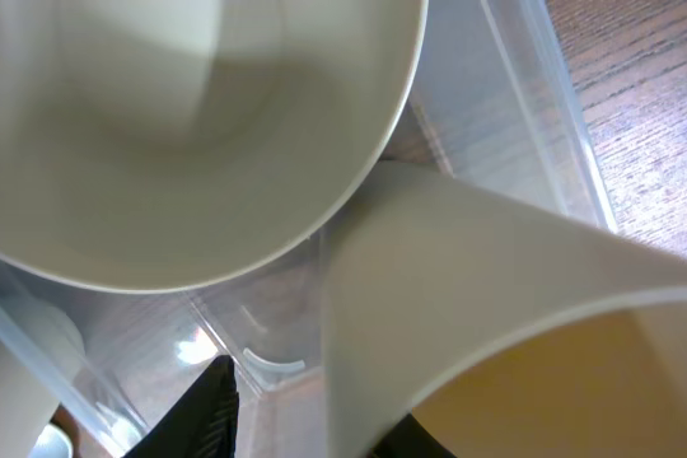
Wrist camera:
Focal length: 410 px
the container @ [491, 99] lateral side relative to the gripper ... Right.
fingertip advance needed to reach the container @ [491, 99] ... 14.4 centimeters.
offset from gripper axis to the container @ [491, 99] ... 10.1 centimeters to the right; 4.0 centimeters up.
